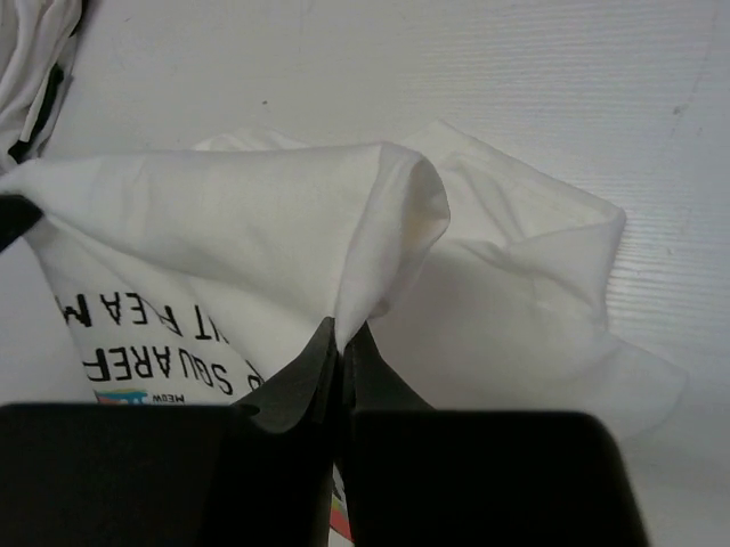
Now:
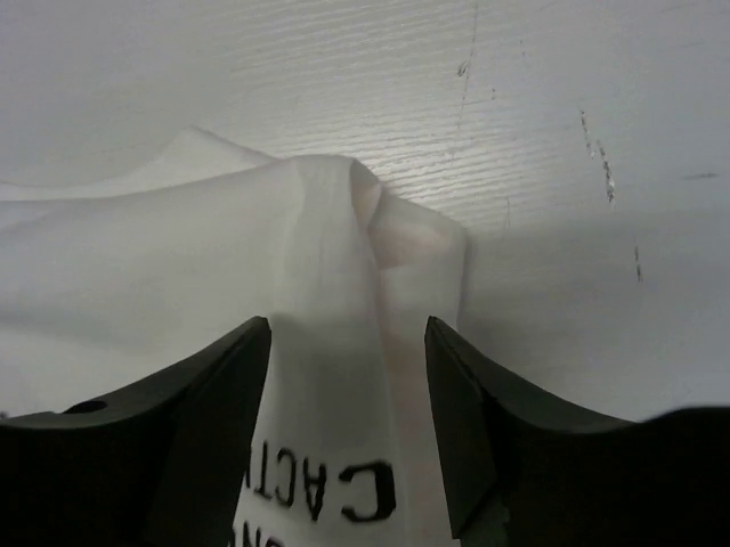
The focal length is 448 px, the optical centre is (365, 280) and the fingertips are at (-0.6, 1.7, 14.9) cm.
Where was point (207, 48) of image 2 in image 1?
[483, 66]
